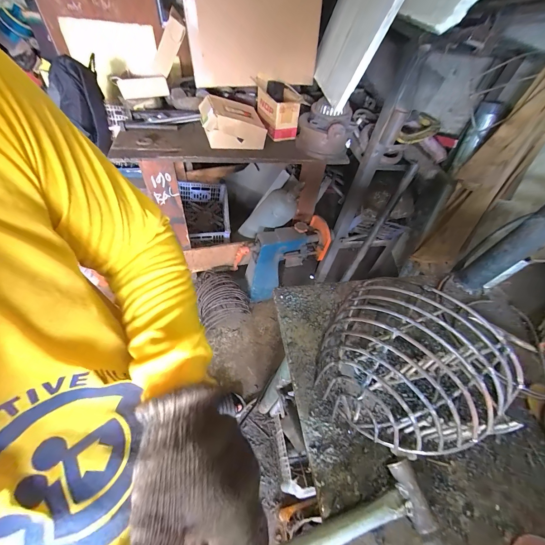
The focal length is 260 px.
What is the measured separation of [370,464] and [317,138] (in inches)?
41.53

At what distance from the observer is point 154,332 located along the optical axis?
0.25 m

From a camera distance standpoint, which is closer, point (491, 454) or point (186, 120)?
point (491, 454)

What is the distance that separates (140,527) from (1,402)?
11.6 centimetres

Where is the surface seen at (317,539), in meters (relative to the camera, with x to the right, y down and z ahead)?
(0.051, 0.297, 0.294)

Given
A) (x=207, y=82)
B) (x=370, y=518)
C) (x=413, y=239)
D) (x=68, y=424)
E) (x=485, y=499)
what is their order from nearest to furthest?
(x=68, y=424), (x=370, y=518), (x=485, y=499), (x=207, y=82), (x=413, y=239)

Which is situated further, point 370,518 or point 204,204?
point 204,204

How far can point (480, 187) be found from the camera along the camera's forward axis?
35.75 inches

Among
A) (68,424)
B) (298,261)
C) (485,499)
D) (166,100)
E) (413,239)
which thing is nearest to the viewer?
(68,424)

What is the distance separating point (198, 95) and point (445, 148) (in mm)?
1137

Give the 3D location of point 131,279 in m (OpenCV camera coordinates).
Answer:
(-0.147, 0.006, 0.276)

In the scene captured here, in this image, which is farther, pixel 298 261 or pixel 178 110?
pixel 298 261

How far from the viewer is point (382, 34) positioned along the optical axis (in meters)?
0.98

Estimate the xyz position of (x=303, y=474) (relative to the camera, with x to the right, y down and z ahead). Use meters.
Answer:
(0.110, 0.704, 0.925)

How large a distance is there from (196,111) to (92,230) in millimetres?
1214

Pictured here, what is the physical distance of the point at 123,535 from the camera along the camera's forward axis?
0.23 meters

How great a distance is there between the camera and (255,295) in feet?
4.89

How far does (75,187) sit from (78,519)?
0.25m

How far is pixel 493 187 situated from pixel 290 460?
1.18m

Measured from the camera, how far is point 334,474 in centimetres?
34.7

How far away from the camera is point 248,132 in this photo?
3.282 ft

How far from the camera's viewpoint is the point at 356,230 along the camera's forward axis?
1.40 metres

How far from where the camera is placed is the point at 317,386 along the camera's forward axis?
1.336 feet
